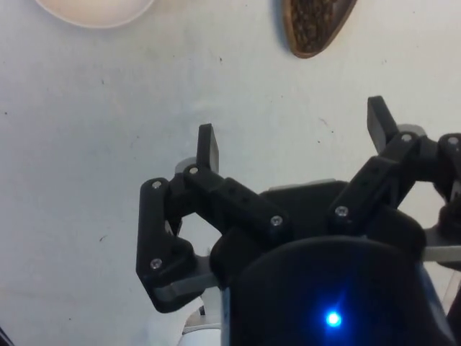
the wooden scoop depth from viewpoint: 42.9 cm.
